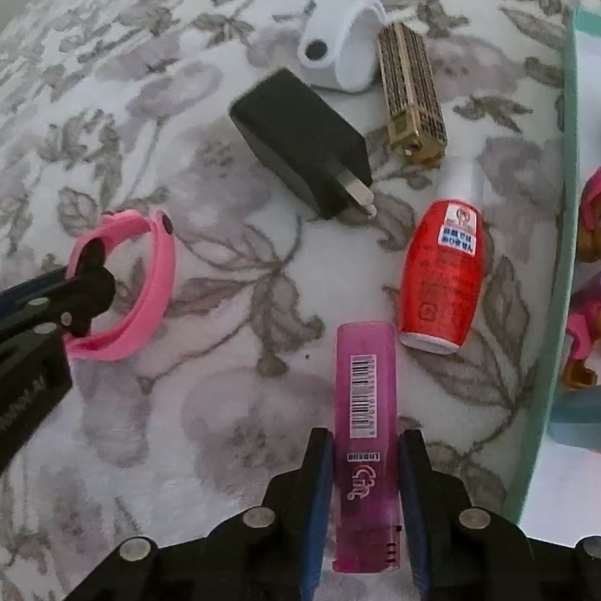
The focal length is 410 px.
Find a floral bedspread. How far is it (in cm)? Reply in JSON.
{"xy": [96, 106], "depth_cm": 20.8}
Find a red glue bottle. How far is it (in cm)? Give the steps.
Pixel: (444, 262)
Edges: (408, 247), (483, 262)
Span in pixels = sqrt((483 - 408)^2 + (262 - 247)^2) = 76 px
Actual span: about 2.7 cm
Depth = focal length * actual span / span in pixels = 410 * 2.7 / 76 = 14.6 cm
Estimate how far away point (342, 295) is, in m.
0.157
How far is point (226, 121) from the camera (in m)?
0.185
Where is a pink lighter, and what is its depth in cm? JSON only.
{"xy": [366, 379], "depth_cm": 12.6}
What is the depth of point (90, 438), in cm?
15.9
